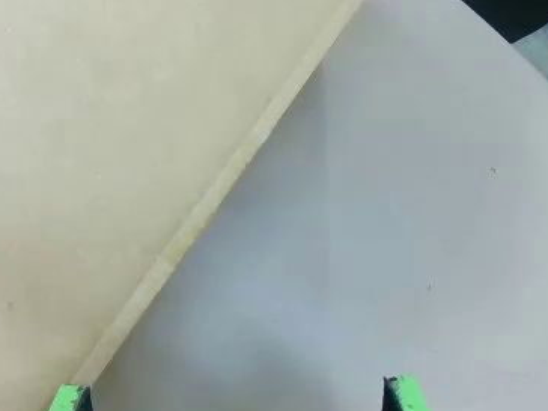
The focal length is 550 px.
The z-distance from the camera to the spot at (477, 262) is 26 centimeters.
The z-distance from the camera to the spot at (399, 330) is 25 centimeters.
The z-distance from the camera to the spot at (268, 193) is 26 centimeters.
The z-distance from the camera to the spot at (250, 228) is 25 centimeters.
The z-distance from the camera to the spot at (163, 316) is 24 centimeters.
